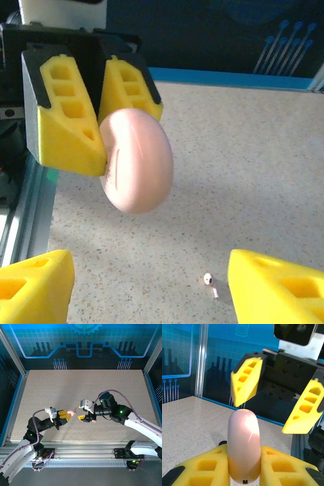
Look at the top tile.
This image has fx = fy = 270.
In the left-right direction, the case @ (139, 161) is displaced from the claw by 0.4 cm to the left.
For the fingertips to be even with the case @ (139, 161), the arm must advance 2.6 cm.
